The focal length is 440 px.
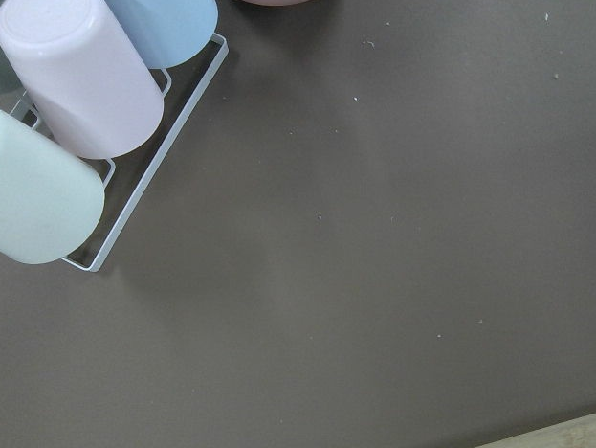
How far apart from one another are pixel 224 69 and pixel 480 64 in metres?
0.23

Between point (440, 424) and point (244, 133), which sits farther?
point (244, 133)

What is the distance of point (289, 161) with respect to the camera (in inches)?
15.04

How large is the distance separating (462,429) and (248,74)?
0.34 m

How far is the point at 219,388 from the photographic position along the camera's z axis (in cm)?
34.6

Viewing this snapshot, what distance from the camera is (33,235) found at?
0.25 metres

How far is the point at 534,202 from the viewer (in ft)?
1.23

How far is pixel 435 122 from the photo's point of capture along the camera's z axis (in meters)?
0.39

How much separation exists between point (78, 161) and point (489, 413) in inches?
13.64

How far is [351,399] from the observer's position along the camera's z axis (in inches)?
13.58

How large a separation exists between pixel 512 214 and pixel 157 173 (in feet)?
0.99

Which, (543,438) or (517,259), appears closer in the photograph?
(543,438)

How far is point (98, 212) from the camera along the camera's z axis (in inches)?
11.08

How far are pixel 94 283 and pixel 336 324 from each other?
199 mm

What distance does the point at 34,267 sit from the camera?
36.4cm

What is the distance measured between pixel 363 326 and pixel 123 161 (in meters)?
0.24

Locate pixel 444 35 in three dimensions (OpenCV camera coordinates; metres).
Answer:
(0.133, -0.171, 0.405)

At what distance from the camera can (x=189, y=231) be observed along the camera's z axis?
37.0 cm

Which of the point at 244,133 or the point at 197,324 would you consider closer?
the point at 197,324

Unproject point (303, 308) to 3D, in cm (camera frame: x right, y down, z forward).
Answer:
(0.5, 6.8, 35.8)

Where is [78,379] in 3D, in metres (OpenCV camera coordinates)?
(-0.172, 0.122, 0.347)
